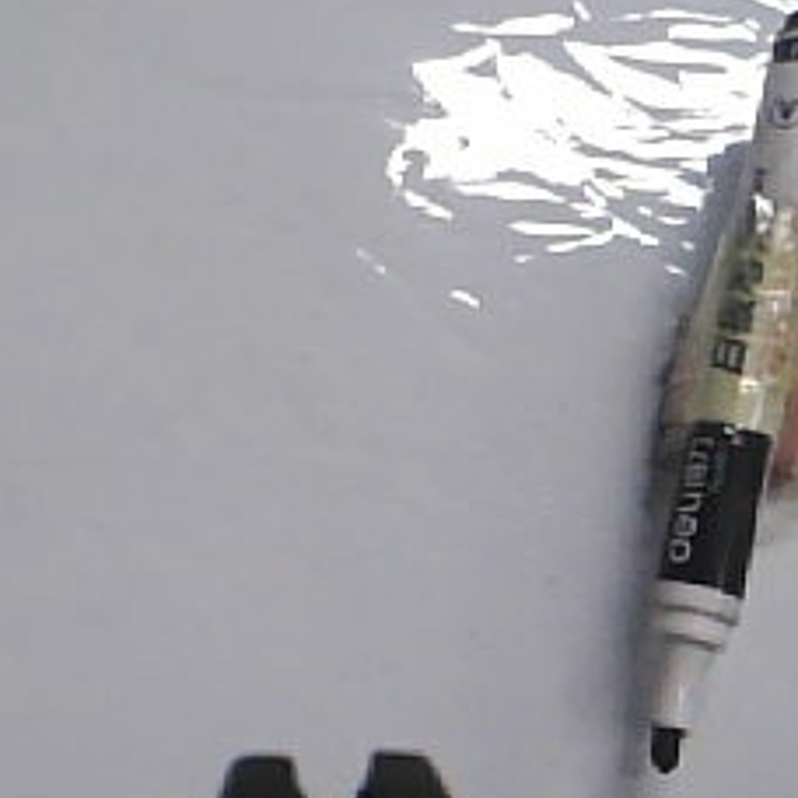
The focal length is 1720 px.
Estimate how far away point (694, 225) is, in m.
0.33
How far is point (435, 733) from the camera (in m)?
0.29
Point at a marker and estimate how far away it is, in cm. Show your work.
Location: (743, 327)
Edge pixels: (674, 372), (786, 401)
Size in the image = √((786 - 674)² + (401 - 372)²) = 116 px
Actual size ≈ 1.9 cm
Distance = focal length × actual size / size in the image = 1720 × 1.9 / 116 = 28.2 cm
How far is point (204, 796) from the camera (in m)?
0.29
